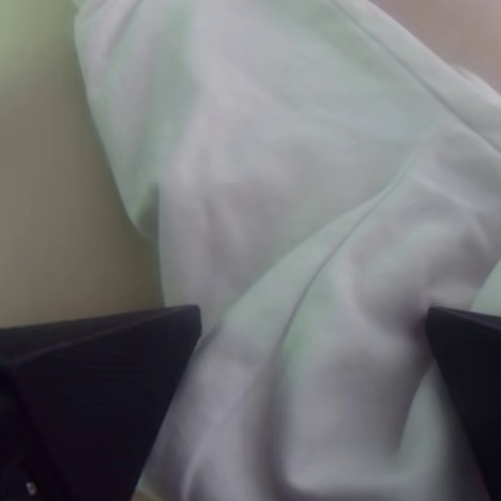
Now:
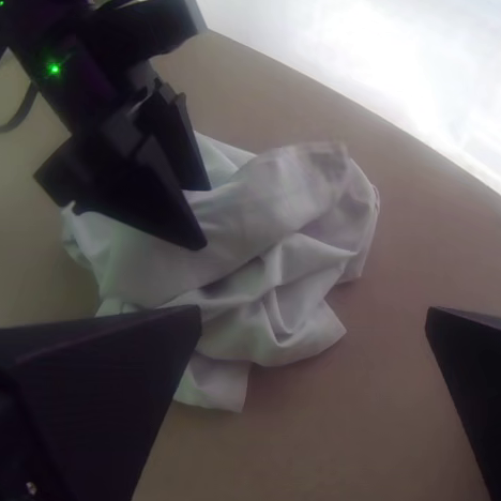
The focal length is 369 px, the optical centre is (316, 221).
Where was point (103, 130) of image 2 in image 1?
moved
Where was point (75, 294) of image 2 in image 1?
[118, 296]
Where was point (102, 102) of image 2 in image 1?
out of view
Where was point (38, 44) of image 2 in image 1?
out of view
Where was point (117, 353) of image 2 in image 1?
on the gripper
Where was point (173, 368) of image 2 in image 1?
on the gripper
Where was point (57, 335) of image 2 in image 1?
on the gripper
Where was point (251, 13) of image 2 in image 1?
out of view
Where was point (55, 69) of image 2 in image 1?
out of view
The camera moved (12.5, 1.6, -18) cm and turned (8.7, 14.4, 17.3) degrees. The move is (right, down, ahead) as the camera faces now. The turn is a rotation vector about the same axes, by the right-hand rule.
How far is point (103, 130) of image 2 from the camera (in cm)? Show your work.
Match in image 1: it moved, so can't triangulate
Depth by eye ≈ 14.4 cm
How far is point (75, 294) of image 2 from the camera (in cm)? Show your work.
Match in image 1: (118, 296)
Lens distortion: too large to triangulate
Depth by eye ≈ 29.9 cm
